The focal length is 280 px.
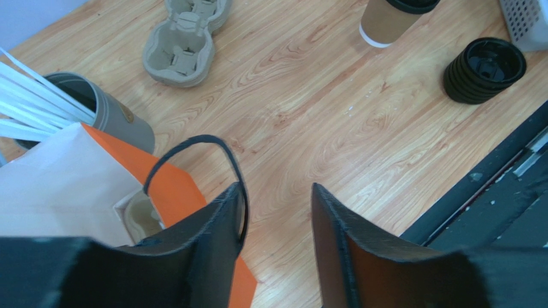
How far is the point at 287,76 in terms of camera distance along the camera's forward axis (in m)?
0.506

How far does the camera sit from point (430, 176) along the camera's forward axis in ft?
1.528

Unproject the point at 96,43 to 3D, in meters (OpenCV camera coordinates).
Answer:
(-0.344, -0.215, 0.521)

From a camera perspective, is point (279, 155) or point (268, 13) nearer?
point (279, 155)

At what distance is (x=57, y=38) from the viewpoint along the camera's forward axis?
524 mm

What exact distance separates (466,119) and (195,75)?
18.45 inches

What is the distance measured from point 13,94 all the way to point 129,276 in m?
0.397

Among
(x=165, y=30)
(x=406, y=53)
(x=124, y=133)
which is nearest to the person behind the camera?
(x=124, y=133)

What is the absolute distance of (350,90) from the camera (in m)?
0.499

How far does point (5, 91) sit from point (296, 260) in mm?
429

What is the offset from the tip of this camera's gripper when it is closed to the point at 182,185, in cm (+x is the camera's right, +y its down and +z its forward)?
(-13.2, 2.1, 23.7)

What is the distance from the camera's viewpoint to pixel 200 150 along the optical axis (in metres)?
0.477

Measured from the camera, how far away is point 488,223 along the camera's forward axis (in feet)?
1.461

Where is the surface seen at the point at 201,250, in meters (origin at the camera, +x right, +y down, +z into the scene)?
(-0.020, 0.025, 0.074)

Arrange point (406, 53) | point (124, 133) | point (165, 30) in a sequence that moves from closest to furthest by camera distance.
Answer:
point (124, 133), point (165, 30), point (406, 53)

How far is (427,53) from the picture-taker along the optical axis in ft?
1.687

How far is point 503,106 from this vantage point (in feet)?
1.612

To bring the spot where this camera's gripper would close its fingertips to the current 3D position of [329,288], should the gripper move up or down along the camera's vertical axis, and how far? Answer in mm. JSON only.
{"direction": "down", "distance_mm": 30}

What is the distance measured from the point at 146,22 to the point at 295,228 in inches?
18.70

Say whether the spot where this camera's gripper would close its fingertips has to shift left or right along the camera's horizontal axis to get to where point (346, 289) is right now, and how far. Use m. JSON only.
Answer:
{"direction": "right", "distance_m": 0.020}

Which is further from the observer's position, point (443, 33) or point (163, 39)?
point (443, 33)

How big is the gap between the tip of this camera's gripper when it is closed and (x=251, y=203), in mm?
318

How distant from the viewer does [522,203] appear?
17.74 inches

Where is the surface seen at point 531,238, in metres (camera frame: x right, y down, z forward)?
(0.403, 0.130, 0.437)

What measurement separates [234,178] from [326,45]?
0.976ft

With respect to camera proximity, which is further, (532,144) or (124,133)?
(532,144)

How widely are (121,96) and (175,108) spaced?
0.338 feet
